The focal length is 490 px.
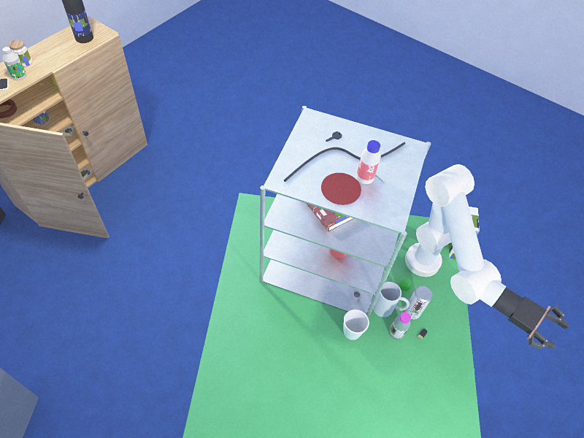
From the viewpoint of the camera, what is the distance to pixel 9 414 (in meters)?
1.970

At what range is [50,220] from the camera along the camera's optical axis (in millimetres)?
2655

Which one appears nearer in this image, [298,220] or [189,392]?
[298,220]

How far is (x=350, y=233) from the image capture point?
1318mm

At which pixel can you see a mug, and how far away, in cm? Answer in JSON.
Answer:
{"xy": [390, 294], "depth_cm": 152.9}

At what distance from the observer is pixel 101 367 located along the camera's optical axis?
2.297 meters

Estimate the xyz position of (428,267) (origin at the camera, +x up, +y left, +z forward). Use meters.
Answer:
(-0.160, -0.452, 1.608)

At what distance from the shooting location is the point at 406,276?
1.624 m

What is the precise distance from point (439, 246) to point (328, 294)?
1.228 feet

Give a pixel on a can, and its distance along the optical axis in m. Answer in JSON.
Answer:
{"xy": [419, 301], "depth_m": 1.438}

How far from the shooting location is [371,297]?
5.132 feet

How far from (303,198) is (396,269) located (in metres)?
0.606

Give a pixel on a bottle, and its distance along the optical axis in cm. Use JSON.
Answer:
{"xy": [400, 326], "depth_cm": 142.3}

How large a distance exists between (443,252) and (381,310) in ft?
1.159

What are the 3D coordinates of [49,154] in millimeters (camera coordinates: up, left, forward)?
(289, 1086, 2176)

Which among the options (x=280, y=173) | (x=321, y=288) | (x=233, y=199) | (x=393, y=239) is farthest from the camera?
(x=233, y=199)

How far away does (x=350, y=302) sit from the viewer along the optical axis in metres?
1.549

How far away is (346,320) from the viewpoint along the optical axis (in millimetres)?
1472

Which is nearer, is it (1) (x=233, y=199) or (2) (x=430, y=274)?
(2) (x=430, y=274)

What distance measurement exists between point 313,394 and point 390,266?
0.446 m
